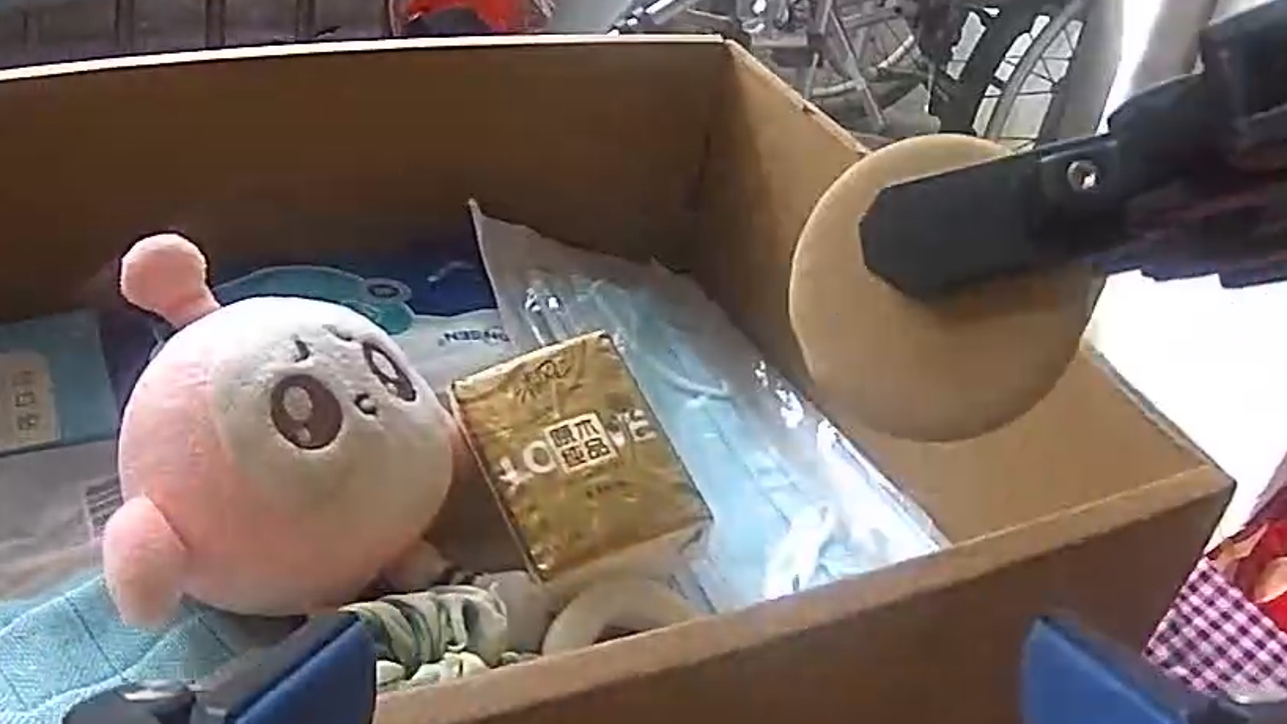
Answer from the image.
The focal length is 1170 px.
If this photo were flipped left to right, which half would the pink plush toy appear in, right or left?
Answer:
right
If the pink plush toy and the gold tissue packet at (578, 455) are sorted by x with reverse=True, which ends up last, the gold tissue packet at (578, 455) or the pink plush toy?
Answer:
the pink plush toy
